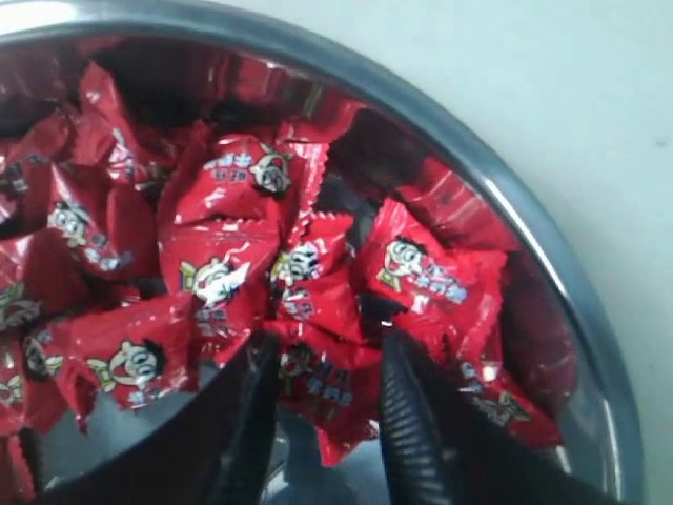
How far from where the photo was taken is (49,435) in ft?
0.490

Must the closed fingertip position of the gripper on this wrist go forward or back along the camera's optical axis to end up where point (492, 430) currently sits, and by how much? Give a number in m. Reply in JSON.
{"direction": "back", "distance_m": 0.042}

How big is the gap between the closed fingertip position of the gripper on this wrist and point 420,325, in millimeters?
31

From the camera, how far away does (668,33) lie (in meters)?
0.153

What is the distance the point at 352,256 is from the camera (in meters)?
0.145

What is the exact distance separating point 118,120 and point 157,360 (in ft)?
0.190

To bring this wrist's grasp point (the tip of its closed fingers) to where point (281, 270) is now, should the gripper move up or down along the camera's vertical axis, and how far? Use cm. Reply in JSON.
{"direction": "up", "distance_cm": 2.2}

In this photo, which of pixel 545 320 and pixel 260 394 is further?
pixel 545 320

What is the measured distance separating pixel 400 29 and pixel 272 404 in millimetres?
108

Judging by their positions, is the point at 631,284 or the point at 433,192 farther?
the point at 631,284

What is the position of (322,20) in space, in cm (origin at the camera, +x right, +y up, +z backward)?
(-0.4, 6.1, -15.0)

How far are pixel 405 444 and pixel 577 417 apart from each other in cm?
5.7

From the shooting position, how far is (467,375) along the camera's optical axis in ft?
0.440

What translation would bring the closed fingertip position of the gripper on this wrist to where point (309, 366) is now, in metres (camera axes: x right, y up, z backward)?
(-0.005, 0.000, -0.005)

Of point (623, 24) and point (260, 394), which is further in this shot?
point (623, 24)

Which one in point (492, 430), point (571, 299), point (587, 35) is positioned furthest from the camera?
point (587, 35)

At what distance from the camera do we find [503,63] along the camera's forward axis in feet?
0.497

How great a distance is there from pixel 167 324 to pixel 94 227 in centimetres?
2.9

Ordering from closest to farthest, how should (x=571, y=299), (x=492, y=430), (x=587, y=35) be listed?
1. (x=492, y=430)
2. (x=571, y=299)
3. (x=587, y=35)

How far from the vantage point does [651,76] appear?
15.3 centimetres

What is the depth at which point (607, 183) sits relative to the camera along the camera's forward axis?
154mm

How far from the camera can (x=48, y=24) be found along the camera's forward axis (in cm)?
10.7

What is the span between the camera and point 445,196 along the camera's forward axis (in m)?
0.131

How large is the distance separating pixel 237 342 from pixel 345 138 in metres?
0.061

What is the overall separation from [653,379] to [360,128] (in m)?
0.116

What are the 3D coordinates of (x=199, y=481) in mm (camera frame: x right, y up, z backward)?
(-16, -30, -62)

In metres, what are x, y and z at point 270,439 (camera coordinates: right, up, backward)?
(-0.013, -0.043, -0.107)
